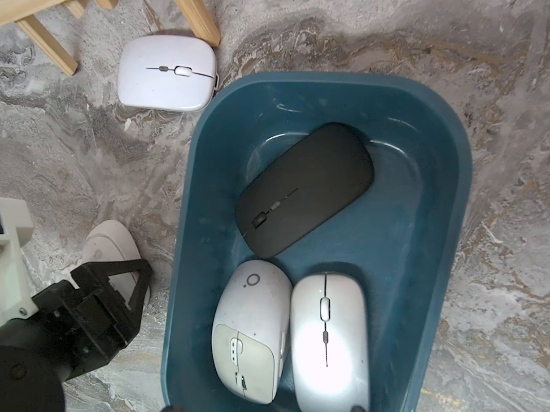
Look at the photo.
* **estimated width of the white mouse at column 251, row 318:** 6.0 cm
